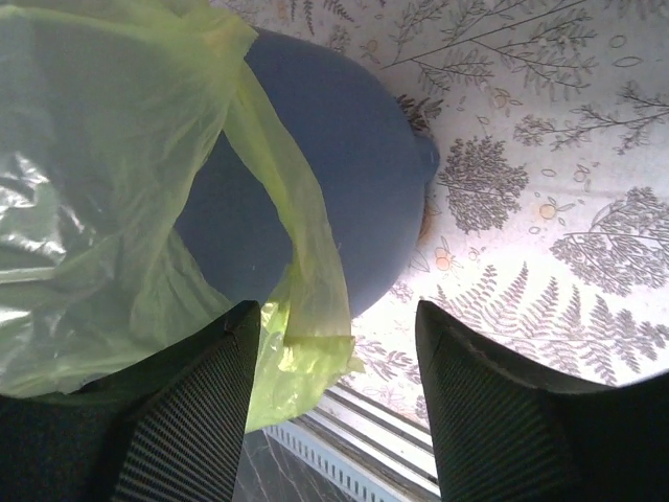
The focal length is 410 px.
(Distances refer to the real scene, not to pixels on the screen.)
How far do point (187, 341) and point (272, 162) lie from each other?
0.07m

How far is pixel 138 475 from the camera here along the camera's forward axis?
6.3cm

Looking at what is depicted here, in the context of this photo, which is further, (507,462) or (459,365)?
(459,365)

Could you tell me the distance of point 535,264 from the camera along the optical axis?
25.0 cm

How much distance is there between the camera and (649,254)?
0.21 meters

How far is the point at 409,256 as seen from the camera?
27.9 cm

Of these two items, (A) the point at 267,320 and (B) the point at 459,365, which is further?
(A) the point at 267,320

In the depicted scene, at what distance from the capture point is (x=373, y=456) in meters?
0.40

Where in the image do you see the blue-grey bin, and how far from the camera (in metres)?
(345, 157), 0.197 metres

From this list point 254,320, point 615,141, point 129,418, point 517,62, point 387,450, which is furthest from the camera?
point 387,450

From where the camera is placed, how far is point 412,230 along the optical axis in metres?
0.26

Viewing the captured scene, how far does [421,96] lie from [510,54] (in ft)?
0.20

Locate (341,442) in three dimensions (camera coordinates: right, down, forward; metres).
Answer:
(0.006, 0.196, 0.425)

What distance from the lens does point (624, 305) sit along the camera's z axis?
22.2 centimetres

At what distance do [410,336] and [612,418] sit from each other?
291 mm

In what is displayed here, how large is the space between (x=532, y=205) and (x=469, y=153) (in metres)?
0.05

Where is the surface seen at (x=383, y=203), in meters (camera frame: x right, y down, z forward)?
(0.026, -0.029, 0.223)

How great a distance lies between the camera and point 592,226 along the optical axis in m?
0.23
